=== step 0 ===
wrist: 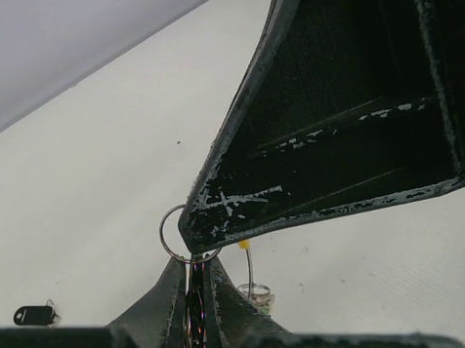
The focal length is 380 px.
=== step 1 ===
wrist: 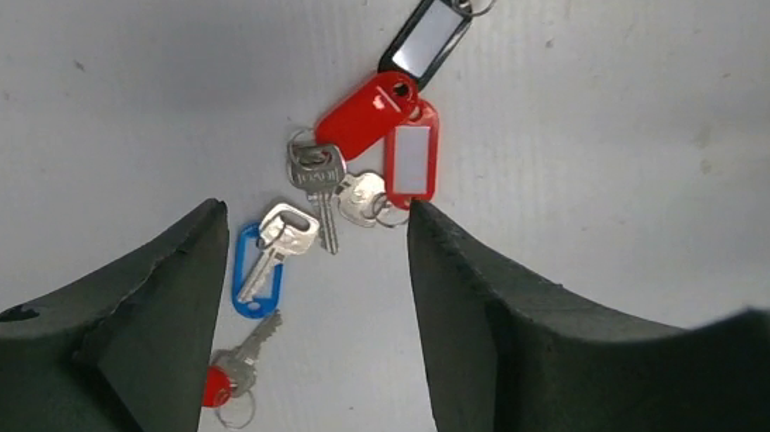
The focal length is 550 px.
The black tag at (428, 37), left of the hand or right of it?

Right

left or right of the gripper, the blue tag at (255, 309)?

Left

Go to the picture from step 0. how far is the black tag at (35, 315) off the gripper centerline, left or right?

Left 17.7 centimetres

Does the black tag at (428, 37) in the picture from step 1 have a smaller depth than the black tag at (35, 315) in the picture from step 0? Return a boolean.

True

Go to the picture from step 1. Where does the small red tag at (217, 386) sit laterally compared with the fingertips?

Left 5.0 centimetres

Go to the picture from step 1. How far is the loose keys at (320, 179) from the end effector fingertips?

9.0 centimetres

